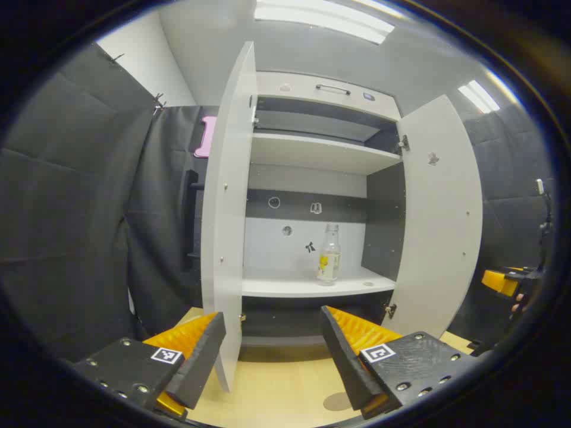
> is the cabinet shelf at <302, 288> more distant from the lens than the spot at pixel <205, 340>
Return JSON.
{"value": true}
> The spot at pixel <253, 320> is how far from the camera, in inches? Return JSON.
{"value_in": 22.1}
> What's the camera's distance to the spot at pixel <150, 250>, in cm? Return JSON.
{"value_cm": 80.2}
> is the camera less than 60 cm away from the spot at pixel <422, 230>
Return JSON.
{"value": true}
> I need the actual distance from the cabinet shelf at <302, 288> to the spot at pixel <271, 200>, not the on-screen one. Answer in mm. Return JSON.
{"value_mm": 392}
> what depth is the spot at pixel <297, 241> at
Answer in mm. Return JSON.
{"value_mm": 745}
